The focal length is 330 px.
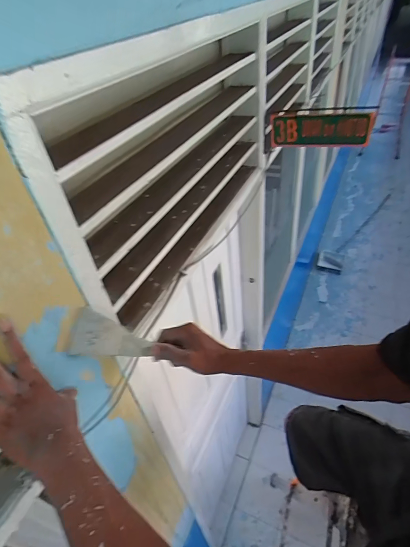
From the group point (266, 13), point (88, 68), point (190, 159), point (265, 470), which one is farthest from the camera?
point (265, 470)

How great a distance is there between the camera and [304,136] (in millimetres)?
1076

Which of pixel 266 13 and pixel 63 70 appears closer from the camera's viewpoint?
pixel 63 70

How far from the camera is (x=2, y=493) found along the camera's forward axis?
0.45 m

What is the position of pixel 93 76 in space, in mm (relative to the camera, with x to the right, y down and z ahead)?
(-141, -249, 414)

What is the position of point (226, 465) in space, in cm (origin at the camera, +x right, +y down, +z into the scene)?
(16.3, 145.7, 248.5)

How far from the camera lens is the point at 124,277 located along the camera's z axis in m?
0.64

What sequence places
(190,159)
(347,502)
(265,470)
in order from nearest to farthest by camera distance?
(347,502)
(190,159)
(265,470)

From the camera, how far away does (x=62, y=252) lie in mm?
435

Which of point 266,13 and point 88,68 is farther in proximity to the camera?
point 266,13

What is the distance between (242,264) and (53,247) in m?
1.11

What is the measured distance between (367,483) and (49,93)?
0.69 m

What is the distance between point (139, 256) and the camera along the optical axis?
2.207 ft

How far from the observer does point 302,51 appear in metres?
1.46

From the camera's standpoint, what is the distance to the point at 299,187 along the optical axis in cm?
270.3

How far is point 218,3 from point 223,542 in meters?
2.80

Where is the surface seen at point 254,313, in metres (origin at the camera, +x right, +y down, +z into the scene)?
(0.284, 0.229, 1.877)

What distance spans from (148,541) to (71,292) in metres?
0.30

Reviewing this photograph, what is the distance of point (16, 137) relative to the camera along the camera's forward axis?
1.124 feet

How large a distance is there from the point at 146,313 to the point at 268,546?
2.35 meters

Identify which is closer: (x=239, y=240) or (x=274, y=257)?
(x=239, y=240)

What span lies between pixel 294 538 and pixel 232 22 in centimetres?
284.4

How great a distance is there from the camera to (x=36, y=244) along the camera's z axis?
394 millimetres
